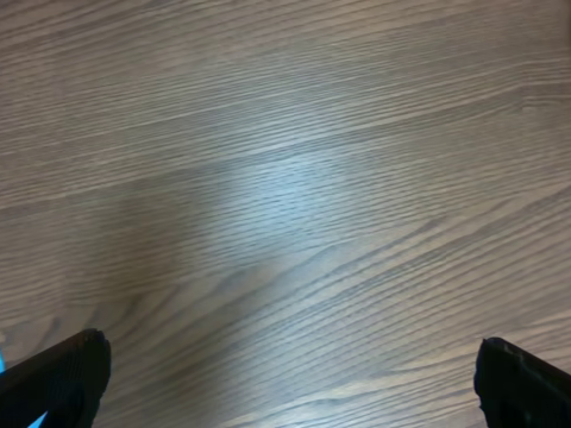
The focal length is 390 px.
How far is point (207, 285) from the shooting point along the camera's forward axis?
320 millimetres

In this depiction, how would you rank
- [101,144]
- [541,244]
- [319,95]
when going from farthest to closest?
[541,244] → [319,95] → [101,144]

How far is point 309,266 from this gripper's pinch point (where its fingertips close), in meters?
0.238

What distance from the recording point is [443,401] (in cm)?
34.5

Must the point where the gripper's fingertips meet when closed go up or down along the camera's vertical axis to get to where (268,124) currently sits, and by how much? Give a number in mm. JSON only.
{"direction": "up", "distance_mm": 111}

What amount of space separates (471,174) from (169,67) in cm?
28.5

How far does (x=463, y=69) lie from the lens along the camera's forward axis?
358 millimetres

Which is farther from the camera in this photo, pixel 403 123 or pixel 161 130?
pixel 403 123

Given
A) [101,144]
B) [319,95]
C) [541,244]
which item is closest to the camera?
[101,144]

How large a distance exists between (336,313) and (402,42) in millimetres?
253

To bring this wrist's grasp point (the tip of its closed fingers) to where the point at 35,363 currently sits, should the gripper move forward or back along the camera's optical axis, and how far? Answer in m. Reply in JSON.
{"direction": "back", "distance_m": 0.021}

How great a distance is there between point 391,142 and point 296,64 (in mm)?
108

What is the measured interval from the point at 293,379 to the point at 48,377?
0.922 ft

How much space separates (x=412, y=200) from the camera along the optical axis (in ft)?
1.138

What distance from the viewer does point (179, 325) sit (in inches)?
12.44

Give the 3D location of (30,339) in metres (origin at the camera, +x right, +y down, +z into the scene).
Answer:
(-0.197, 0.097, 0.301)

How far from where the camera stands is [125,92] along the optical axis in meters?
0.317

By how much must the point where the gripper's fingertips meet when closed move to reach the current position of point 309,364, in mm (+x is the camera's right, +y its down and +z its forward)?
(19, 95, 234)

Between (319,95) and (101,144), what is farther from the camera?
(319,95)

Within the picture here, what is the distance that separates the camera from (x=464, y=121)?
14.05 inches

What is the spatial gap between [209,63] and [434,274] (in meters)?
0.270

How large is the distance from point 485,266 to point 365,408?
17.0 cm

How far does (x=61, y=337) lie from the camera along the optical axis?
304mm

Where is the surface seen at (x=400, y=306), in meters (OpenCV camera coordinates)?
(0.103, 0.082, 0.342)

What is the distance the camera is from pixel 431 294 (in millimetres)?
346

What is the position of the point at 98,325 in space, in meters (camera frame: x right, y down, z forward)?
(-0.148, 0.088, 0.308)

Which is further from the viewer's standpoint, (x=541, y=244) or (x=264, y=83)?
(x=541, y=244)
